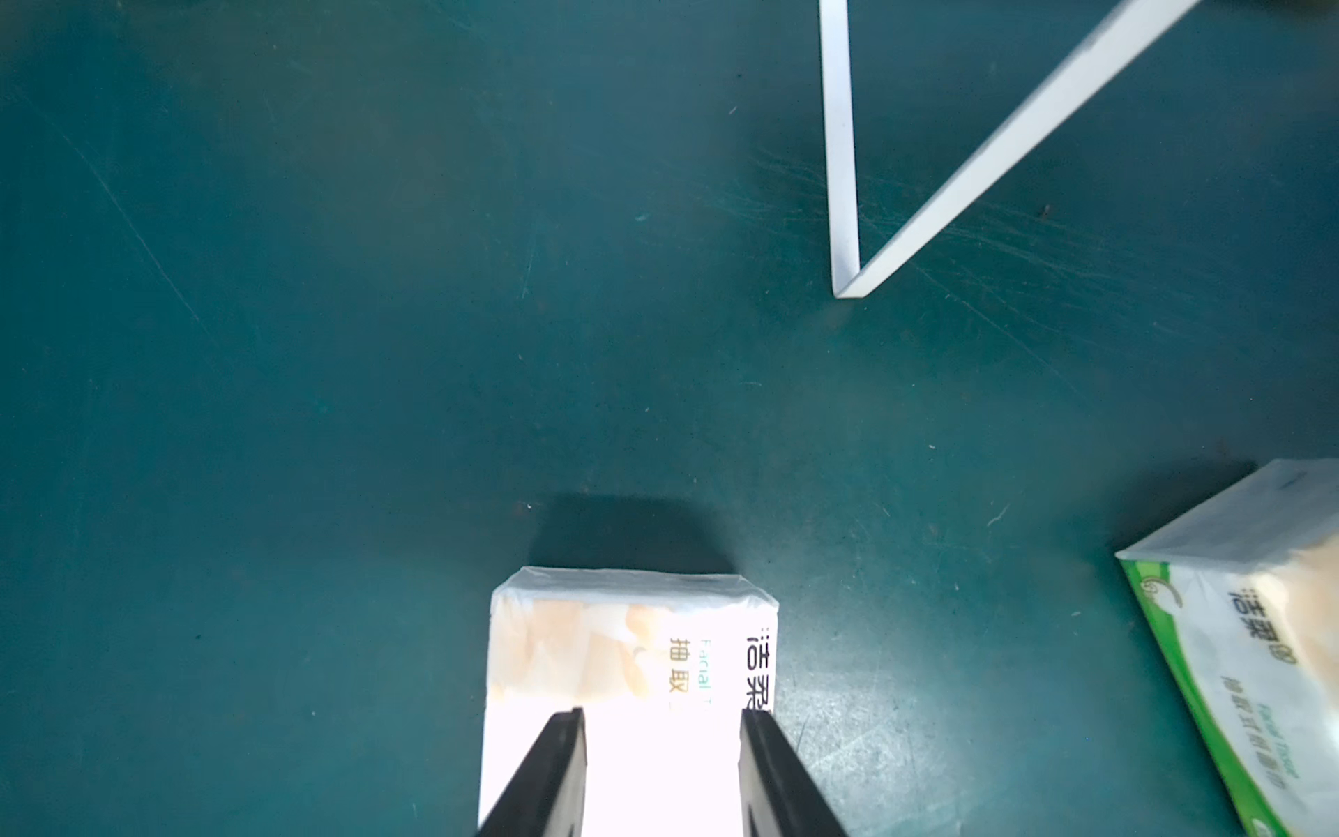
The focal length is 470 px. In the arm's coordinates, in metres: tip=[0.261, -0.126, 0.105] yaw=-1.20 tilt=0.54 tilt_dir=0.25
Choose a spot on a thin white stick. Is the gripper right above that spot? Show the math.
Thin white stick: pixel (969, 184)
Going straight down, the gripper lands at: (653, 637)
Gap right in the picture ≈ 0.081 m
Gap up in the picture ≈ 0.114 m
Picture right, in the arm's axes = (cos(yaw), sin(yaw)) = (cos(-1.20), sin(-1.20)) = (0.362, -0.932)
Picture up, in the arm's axes = (-sin(yaw), cos(yaw)) = (0.932, 0.362)
Move = gap right × picture right + gap up × picture up = 0.081 × (0.362, -0.932) + 0.114 × (0.932, 0.362) = (0.136, -0.034) m
New position = tip + move = (0.261, -0.126) + (0.136, -0.034) = (0.397, -0.160) m
Distance to move = √(0.136² + (-0.034)²) = 0.140 m
Lined up (within 0.02 m)? 0.140 ≥ 0.02, so no
